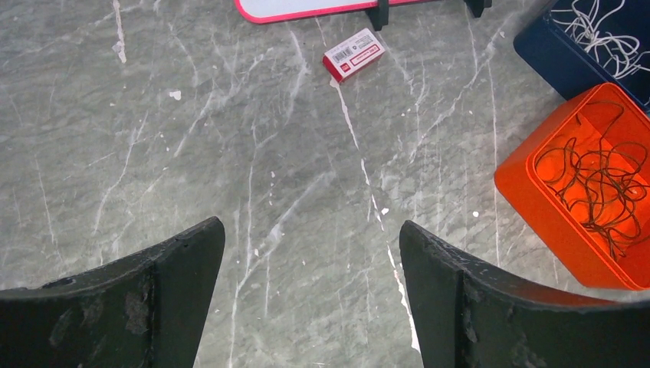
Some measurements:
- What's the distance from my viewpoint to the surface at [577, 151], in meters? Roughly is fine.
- 0.43 m
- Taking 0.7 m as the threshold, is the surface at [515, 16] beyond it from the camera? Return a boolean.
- false
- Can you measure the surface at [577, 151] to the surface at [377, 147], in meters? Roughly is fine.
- 0.28 m
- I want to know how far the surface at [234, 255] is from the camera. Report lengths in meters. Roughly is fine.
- 0.33 m
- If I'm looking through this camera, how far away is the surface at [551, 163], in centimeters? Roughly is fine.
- 42 cm
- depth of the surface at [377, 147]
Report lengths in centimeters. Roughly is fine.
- 38 cm
